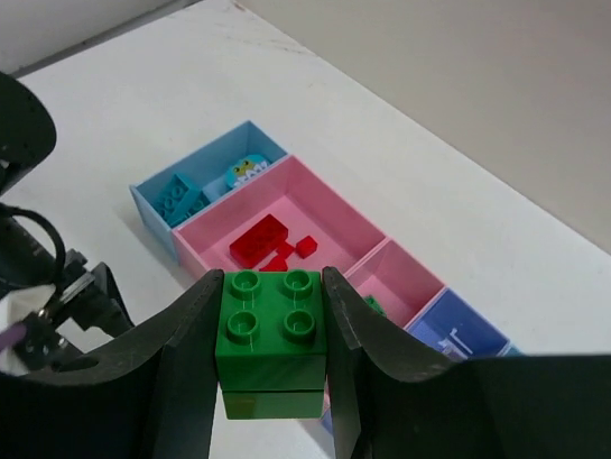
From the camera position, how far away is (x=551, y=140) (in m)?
0.530

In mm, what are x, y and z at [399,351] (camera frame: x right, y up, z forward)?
(17, -22, 79)

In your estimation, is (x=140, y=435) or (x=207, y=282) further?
(x=207, y=282)

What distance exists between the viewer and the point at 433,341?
1.567 feet

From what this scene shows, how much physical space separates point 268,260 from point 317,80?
1.107 ft

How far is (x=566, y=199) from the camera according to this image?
56.2cm

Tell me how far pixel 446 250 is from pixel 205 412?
485mm

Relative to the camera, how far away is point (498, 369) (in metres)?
0.034

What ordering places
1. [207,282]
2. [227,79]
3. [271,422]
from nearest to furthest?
[207,282] < [271,422] < [227,79]

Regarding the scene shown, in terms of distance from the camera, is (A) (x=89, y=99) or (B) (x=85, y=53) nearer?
(A) (x=89, y=99)

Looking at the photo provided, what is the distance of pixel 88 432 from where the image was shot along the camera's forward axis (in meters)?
0.052

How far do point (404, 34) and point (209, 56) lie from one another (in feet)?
1.021

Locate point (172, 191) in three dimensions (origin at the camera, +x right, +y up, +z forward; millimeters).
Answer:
(-152, 44, 499)

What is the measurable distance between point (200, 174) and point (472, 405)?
0.525 metres

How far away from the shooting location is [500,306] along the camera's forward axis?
515 millimetres

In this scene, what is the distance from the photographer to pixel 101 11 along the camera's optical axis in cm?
75.5

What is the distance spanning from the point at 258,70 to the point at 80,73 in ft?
0.893

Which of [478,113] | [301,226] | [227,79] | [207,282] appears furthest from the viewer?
[227,79]

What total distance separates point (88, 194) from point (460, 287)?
46.4 cm

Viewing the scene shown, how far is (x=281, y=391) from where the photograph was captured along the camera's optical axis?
13.2 centimetres

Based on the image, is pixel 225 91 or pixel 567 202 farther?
pixel 225 91

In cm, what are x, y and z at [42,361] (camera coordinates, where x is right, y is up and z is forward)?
(-12.0, -6.0, 19.7)

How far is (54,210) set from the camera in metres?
0.521
